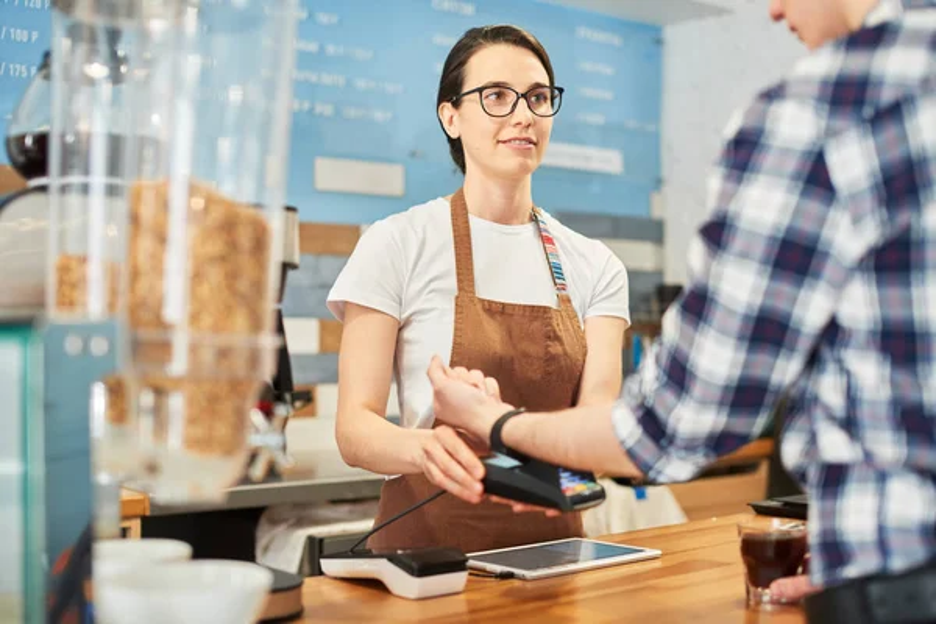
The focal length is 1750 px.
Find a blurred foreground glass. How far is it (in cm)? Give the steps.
Pixel: (769, 556)
Endpoints: (758, 609), (779, 518)
Apparent span = √((779 - 758)² + (609 - 518)²) = 93 px
True span ≈ 9.7 cm
Distance from the camera = focal length × true span / apparent span = 1750 × 9.7 / 93 = 182.5 cm
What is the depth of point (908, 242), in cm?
143.2
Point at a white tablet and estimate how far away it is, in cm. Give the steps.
Pixel: (557, 557)
Endpoints: (468, 563), (659, 551)
Apparent span = √((659 - 468)² + (563 - 551)²) = 191 px
True span ≈ 22.2 cm
Distance from the camera = focal length × true span / apparent span = 1750 × 22.2 / 191 = 203.4 cm
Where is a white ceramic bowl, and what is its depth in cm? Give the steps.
Pixel: (134, 556)
Endpoints: (92, 562), (191, 546)
Apparent span = √((191 - 92)² + (562 - 546)²) = 100 px
True span ≈ 8.7 cm
Distance from the camera = focal length × true span / apparent span = 1750 × 8.7 / 100 = 152.2 cm
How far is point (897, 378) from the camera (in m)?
1.435
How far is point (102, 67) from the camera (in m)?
1.509
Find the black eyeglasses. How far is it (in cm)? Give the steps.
Pixel: (512, 97)
Endpoints: (451, 99), (560, 102)
Apparent span = √((560 - 451)² + (102 - 99)²) = 109 px
True span ≈ 14.4 cm
Distance from the camera = focal length × true span / apparent span = 1750 × 14.4 / 109 = 231.2 cm
